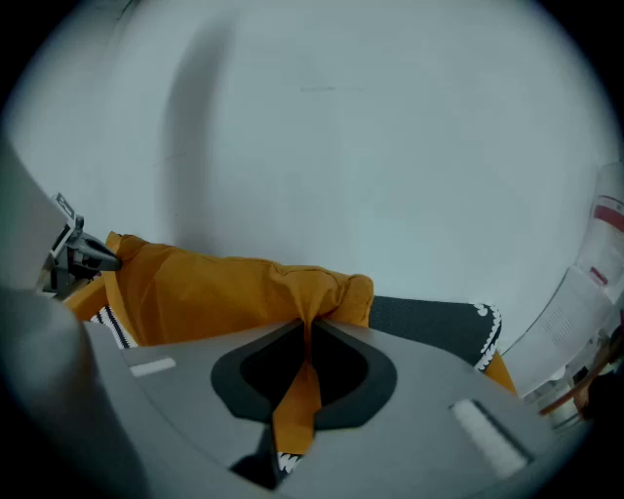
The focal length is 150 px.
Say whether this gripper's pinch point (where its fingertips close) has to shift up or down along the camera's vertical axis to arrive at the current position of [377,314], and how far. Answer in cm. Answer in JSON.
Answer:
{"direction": "down", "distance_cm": 8.2}

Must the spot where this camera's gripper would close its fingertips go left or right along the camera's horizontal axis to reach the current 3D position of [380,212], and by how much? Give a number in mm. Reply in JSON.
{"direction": "right", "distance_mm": 120}

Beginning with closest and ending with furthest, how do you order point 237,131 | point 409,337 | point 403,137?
point 403,137 < point 237,131 < point 409,337

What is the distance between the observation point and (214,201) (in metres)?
0.287

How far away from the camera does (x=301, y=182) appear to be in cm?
23.4

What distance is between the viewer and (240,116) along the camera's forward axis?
0.199 meters

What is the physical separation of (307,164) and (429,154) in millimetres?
195

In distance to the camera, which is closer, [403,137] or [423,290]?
[403,137]

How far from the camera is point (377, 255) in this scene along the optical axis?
0.260 m

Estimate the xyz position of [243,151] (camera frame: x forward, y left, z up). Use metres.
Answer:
(0.228, 0.126, 0.174)

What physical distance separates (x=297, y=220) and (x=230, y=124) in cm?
23.0

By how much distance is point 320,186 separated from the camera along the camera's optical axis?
23.1 centimetres

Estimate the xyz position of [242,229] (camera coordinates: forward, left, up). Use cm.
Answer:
(30.2, 15.2, 3.7)

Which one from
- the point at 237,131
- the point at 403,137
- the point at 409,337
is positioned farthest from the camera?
the point at 409,337

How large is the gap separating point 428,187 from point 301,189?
20.9cm

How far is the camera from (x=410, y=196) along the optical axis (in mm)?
204

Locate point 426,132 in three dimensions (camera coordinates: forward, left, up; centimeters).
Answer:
(15.5, -17.3, 17.4)

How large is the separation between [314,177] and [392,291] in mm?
275

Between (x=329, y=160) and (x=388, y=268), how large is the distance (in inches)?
8.76

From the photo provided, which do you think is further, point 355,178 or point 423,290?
point 423,290

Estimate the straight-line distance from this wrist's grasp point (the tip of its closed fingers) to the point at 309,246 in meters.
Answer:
0.185

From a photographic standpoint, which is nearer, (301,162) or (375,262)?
(301,162)

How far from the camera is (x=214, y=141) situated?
0.745 ft

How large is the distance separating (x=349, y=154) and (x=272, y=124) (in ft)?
0.452

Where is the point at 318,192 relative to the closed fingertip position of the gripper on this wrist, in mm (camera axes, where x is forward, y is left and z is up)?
(130, -17, 143)

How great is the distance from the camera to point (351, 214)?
240 mm

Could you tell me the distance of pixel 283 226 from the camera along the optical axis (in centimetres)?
27.7
